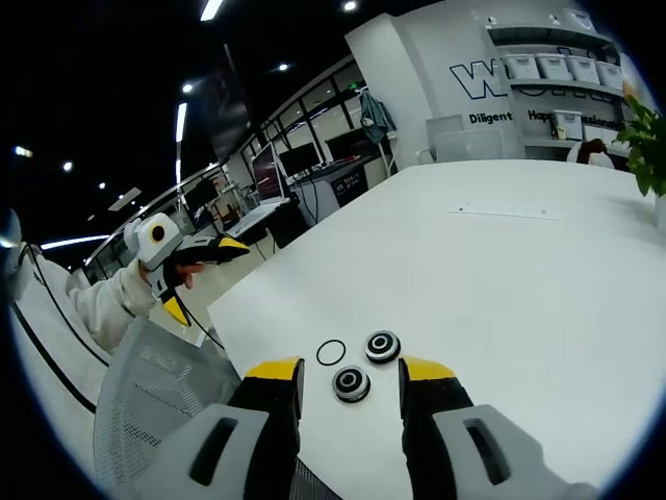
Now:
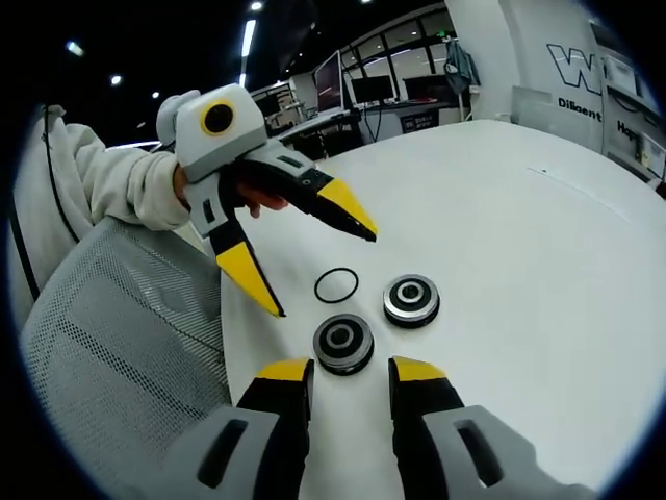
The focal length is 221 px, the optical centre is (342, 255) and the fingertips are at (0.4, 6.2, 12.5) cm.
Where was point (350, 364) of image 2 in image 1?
[358, 393]
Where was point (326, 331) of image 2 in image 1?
[338, 379]
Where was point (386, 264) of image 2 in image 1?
[356, 325]
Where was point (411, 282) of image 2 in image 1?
[378, 336]
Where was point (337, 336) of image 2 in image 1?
[346, 380]
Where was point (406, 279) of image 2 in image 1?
[375, 335]
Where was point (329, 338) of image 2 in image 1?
[341, 381]
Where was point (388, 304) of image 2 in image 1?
[369, 353]
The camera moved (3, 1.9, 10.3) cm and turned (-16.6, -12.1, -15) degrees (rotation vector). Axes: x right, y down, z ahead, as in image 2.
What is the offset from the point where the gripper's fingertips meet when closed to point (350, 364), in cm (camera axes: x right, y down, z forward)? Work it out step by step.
Same point in image 1: (358, 393)
Lens distortion: too large to triangulate
Estimated depth ~ 12.9 cm
Right of the camera ~ 0.5 cm
Down from the camera ~ 6.9 cm
Offset = (right, down, depth) - fingertips = (0.5, 6.9, 12.9) - (0.4, 6.2, 12.5) = (0.1, 0.7, 0.4) cm
Between the fingers? yes
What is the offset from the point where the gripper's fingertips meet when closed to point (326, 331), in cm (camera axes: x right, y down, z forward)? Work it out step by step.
Same point in image 1: (338, 379)
Lens distortion: too large to triangulate
Estimated depth ~ 15.0 cm
Right of the camera ~ -1.2 cm
Down from the camera ~ 5.4 cm
Offset = (right, down, depth) - fingertips = (-1.2, 5.4, 15.0) - (0.4, 6.2, 12.5) = (-1.6, -0.8, 2.5) cm
Between the fingers? no
